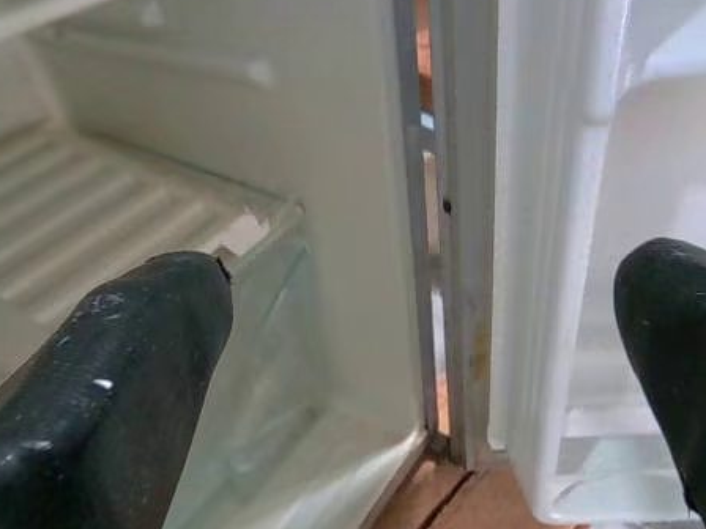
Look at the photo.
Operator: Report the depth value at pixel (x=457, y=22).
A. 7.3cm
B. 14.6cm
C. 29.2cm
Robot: C
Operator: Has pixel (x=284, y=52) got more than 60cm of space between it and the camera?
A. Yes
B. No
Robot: B
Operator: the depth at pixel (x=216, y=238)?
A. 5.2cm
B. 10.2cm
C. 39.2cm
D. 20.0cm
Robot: C
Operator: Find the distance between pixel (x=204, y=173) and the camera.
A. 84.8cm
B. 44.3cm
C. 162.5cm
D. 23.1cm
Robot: B
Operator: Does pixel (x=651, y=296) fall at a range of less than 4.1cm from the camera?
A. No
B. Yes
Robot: A
